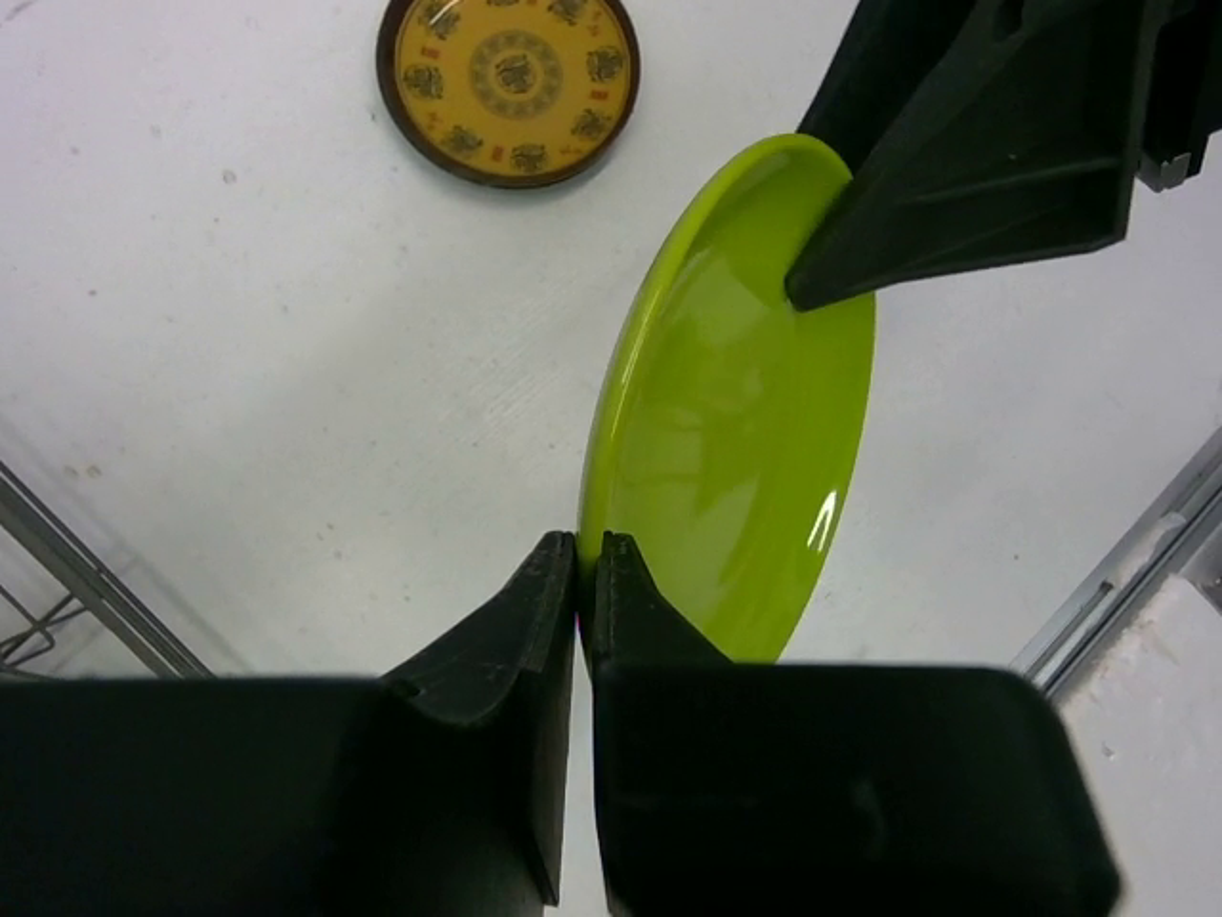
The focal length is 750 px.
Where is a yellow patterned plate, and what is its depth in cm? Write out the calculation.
Position in the image: (510, 90)
Edges: (382, 93), (634, 93)
Span in the image = 634 - 382 = 252 px
Real span ≈ 14.5 cm
Depth = focal length · real span / span in the image = 750 · 14.5 / 252 = 43.2 cm
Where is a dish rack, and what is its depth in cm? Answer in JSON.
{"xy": [41, 549], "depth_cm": 38.8}
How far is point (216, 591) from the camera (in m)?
0.400
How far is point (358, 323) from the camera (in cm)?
42.2
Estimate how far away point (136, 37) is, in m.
0.415
